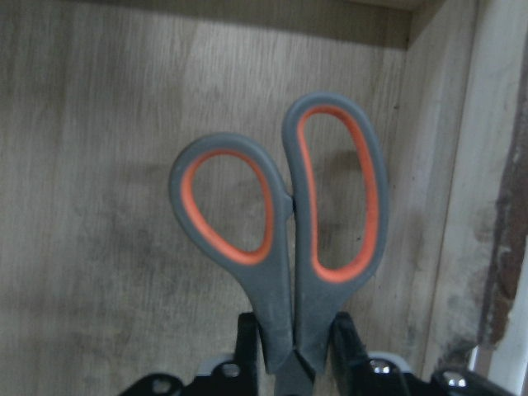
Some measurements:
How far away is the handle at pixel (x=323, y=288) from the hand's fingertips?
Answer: approximately 0.033 m
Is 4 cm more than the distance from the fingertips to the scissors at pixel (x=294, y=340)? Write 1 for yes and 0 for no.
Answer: 1
